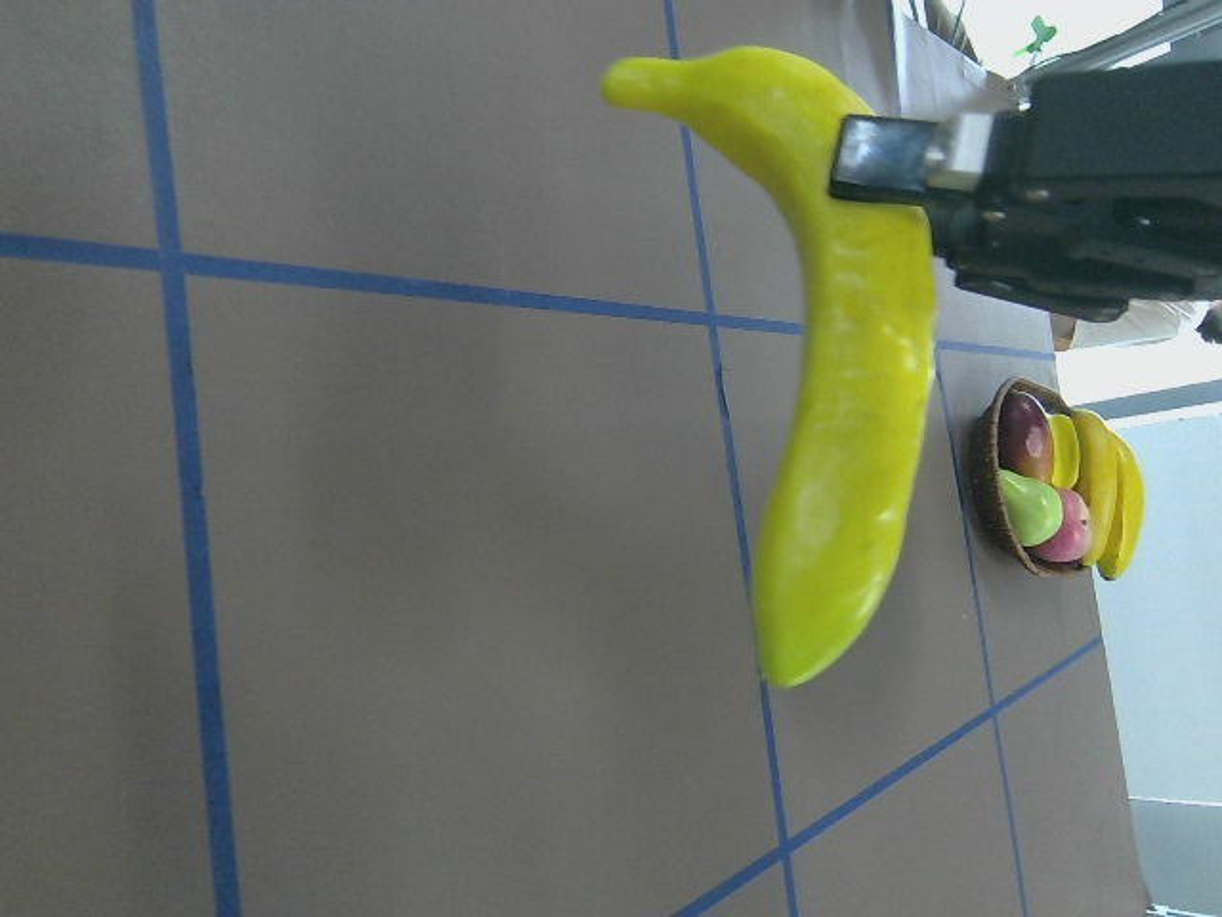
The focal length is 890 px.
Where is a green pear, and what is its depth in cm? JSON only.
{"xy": [1033, 501], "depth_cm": 94.6}
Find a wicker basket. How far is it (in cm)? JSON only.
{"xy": [982, 457], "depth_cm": 97.1}
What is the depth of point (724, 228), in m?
0.705
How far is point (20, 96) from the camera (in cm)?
35.8
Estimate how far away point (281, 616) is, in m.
0.407
